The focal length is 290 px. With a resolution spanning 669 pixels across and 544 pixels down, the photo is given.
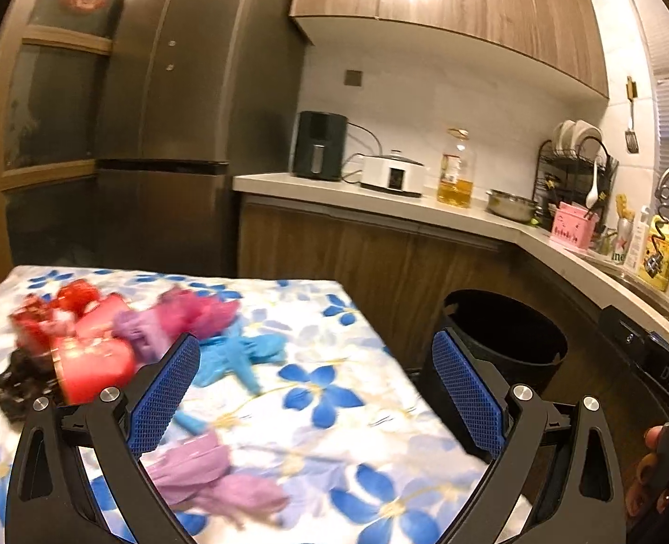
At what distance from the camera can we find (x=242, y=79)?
0.753 metres

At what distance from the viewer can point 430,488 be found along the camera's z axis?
198 millimetres

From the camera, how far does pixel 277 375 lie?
1.018ft

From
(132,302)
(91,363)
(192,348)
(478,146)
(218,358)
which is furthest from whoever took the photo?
(478,146)

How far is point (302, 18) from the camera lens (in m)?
0.852

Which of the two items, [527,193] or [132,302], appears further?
[527,193]

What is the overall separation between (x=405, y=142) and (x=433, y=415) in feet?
4.202

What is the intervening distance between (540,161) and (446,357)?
1.589 m

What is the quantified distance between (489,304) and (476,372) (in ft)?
1.503

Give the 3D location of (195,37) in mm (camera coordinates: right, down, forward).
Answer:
(-449, -772, 629)

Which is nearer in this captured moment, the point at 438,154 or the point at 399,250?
the point at 399,250

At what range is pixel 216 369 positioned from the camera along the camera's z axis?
0.919 ft

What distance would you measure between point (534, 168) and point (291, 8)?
1422 mm

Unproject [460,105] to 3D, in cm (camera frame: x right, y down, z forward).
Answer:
(64.9, -81.6, 116.3)

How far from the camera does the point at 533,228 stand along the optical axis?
0.976 metres

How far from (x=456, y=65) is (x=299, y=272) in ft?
4.227

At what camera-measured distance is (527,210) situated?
1.047m

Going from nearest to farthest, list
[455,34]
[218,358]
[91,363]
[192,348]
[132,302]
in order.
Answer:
[192,348], [91,363], [218,358], [132,302], [455,34]

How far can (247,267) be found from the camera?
1034 millimetres

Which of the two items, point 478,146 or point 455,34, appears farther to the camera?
point 478,146

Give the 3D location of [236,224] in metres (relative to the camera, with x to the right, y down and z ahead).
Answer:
(-0.352, -0.169, 0.989)

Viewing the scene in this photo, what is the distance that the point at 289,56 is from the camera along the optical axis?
3.337 ft

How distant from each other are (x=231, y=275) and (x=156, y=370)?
1.013 meters
